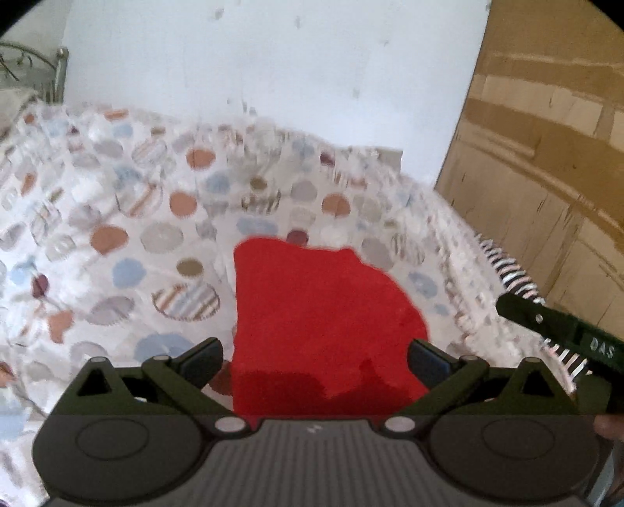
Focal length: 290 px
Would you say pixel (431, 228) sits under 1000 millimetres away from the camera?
yes
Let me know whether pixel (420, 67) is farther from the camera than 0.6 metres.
yes
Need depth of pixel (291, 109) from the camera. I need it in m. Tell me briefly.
The estimated depth of pixel (291, 109) from the camera is 1.269 metres.
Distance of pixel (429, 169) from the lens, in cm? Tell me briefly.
Looking through the camera, pixel (429, 169) is about 151.0 centimetres away.
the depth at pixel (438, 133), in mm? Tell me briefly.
The camera is separated from pixel (438, 133) by 1385 millimetres.
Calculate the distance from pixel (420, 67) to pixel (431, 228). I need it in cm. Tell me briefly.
The real-world distance between pixel (420, 67) and pixel (431, 228) is approximately 113.2 centimetres.
